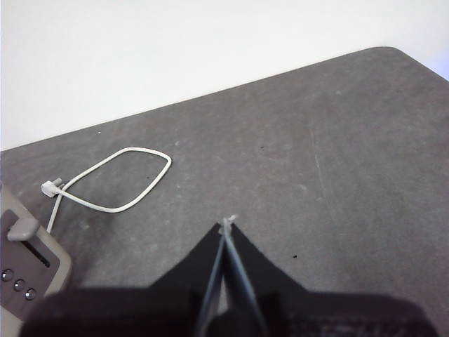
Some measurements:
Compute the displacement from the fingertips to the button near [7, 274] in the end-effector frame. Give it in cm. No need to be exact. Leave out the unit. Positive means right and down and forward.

[-24, 16, 17]

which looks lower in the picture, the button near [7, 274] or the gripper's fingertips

the button near [7, 274]

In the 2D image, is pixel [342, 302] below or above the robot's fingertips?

below

